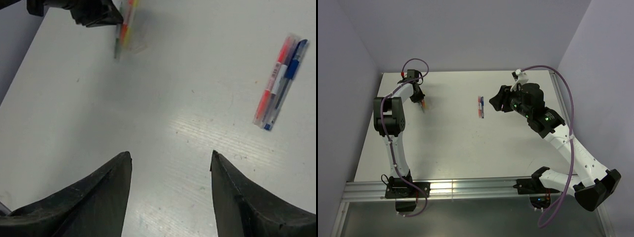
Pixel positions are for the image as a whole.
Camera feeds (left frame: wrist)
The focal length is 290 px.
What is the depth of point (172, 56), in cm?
53.7
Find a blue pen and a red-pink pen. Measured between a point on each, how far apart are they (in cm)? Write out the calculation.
Blue pen: pixel (291, 70), depth: about 43.2 cm
Red-pink pen: pixel (271, 84), depth: about 44.1 cm
Gap in the image plane: about 3.5 cm
Depth gap = 44.1 - 43.2 = 0.9 cm
Straight-line distance = sqrt(gap in the image plane^2 + depth gap^2) = sqrt(3.5^2 + 0.9^2) = 3.6 cm
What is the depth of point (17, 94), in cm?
70.3
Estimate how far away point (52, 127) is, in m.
0.620
